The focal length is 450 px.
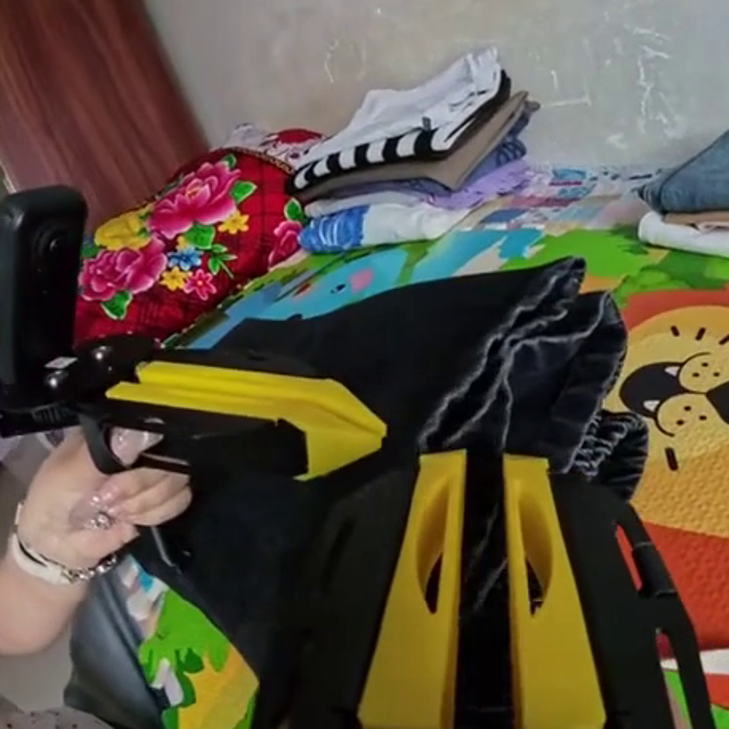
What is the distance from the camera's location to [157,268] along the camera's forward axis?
3.194 feet

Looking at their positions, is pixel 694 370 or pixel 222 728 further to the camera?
pixel 694 370

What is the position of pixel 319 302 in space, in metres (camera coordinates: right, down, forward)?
(-0.071, -0.097, 0.714)

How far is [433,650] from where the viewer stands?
0.060 m

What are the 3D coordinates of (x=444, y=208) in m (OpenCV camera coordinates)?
(0.121, -0.262, 0.728)

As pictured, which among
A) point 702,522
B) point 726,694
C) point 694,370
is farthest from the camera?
point 694,370

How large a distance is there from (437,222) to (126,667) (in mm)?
814

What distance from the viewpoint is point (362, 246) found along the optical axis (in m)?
0.838

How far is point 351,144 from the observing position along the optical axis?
2.492 ft

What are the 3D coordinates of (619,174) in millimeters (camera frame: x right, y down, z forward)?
(432, -368, 699)

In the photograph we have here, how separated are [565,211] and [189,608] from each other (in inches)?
27.57

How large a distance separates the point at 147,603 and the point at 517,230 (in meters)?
0.642

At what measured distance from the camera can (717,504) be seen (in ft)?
0.554

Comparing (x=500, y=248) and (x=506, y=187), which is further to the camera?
(x=506, y=187)

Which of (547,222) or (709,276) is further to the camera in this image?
(547,222)

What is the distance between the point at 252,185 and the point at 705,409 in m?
1.077

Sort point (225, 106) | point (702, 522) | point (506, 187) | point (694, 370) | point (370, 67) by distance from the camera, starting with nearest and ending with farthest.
1. point (702, 522)
2. point (694, 370)
3. point (506, 187)
4. point (370, 67)
5. point (225, 106)

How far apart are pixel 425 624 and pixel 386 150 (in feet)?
2.460

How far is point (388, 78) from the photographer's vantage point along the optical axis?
953 millimetres

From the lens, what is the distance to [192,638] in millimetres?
274

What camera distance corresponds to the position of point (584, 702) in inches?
1.80

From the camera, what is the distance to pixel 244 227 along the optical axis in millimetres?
1027
